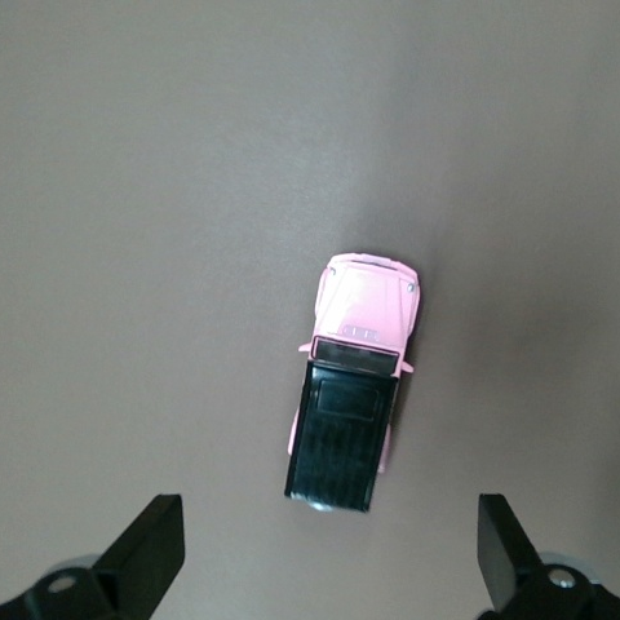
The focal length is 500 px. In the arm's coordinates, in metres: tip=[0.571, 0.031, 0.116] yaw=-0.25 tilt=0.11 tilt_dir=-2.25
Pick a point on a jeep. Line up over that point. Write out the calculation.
Jeep: at (349, 395)
Spot straight below the gripper: (348, 416)
Offset right in the image ~ 0.000 m
Offset up in the image ~ 0.010 m
Image right, in the arm's axes = (cos(yaw), sin(yaw)) = (cos(-0.25), sin(-0.25)) = (0.969, -0.247)
Image up, in the arm's axes = (-sin(yaw), cos(yaw)) = (0.247, 0.969)
Move = offset right * image right + offset up * image up = 0.000 * (0.969, -0.247) + 0.010 * (0.247, 0.969) = (0.002, 0.010) m
New position = tip + move = (0.571, 0.031) + (0.002, 0.010) = (0.573, 0.041) m
Length of the move = sqrt(0.002**2 + 0.010**2) = 0.010 m
Already lined up (within 0.02 m)? 0.010 < 0.02, so yes
